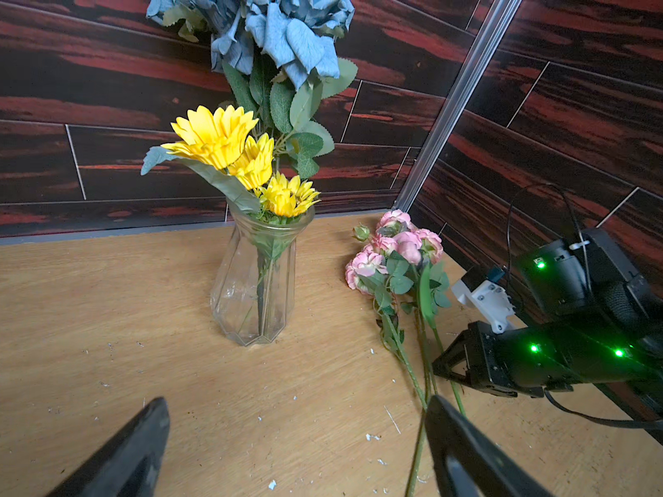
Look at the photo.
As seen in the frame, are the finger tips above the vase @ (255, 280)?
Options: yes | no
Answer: no
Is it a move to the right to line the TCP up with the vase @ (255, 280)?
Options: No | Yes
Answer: No
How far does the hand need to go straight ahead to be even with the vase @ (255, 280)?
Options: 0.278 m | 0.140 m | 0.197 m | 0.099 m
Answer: 0.197 m
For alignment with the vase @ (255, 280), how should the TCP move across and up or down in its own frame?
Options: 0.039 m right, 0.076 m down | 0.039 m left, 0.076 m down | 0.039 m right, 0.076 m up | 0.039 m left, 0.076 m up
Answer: 0.039 m left, 0.076 m down
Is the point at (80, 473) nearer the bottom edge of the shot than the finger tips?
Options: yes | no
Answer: yes
